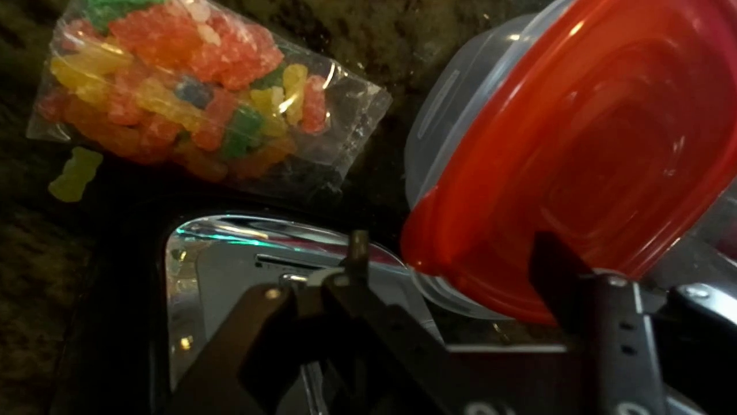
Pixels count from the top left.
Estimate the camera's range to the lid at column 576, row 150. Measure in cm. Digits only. 17.9
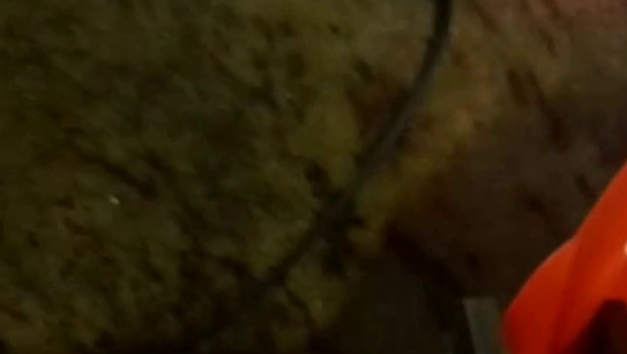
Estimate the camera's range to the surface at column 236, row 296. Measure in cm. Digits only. 30.6
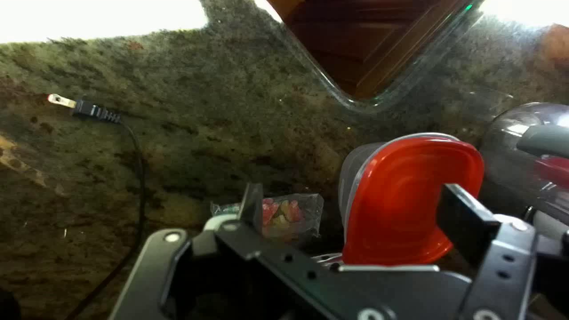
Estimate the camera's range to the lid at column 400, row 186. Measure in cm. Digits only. 34.1
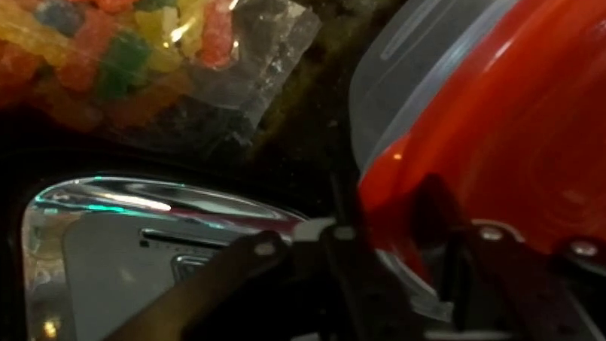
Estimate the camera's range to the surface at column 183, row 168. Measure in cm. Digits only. 21.6
